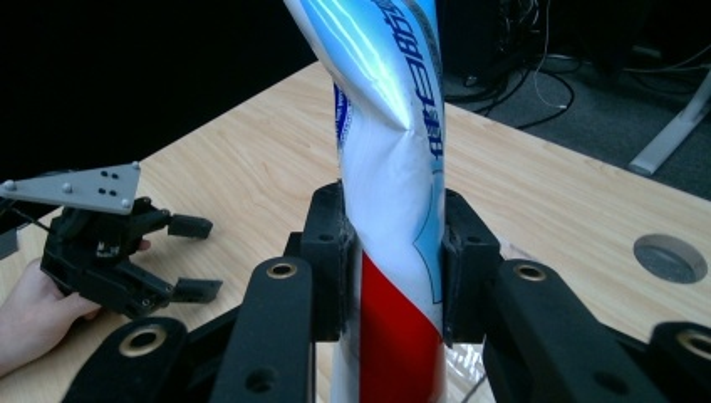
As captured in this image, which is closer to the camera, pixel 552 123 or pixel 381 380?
pixel 381 380

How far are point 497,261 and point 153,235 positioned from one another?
41.4 centimetres

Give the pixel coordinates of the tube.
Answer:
(394, 193)

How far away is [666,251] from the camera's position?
31.8 cm

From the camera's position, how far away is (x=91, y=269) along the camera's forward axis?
267mm

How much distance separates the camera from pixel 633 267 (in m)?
0.300

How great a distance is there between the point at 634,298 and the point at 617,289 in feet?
0.039

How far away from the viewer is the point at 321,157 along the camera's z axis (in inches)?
17.83

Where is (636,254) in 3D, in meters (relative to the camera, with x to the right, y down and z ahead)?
(0.244, 0.046, 0.313)

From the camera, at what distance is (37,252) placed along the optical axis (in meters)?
0.414

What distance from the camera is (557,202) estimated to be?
14.04 inches

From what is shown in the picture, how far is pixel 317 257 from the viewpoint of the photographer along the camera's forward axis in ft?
0.247

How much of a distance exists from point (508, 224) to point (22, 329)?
0.418 metres

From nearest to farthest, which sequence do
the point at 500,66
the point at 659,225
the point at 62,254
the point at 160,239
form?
the point at 62,254 → the point at 659,225 → the point at 160,239 → the point at 500,66

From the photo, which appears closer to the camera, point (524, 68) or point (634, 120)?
point (634, 120)

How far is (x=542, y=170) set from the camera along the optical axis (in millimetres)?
388

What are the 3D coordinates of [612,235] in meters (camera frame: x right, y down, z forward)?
(0.230, 0.031, 0.323)

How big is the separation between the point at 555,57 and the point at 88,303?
1.956 meters
